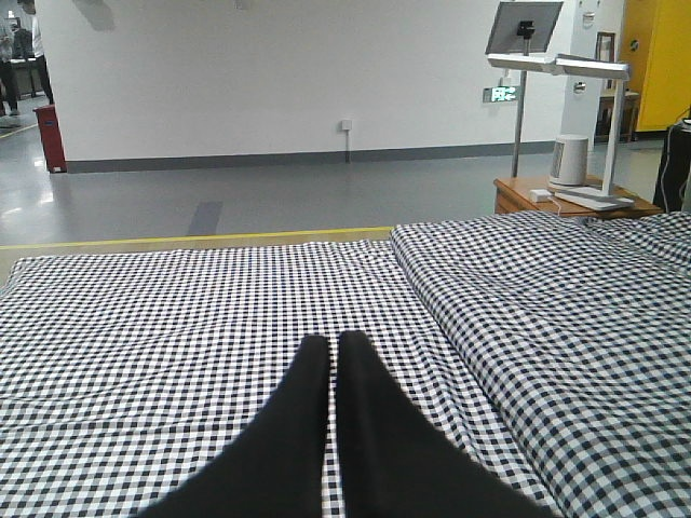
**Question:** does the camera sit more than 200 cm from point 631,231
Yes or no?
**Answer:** no

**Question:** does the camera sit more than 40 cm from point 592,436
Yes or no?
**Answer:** yes

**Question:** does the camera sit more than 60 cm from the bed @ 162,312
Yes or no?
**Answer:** yes

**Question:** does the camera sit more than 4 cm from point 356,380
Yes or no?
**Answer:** yes

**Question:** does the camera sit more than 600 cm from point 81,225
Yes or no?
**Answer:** no

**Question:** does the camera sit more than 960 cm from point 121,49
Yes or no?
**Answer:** no

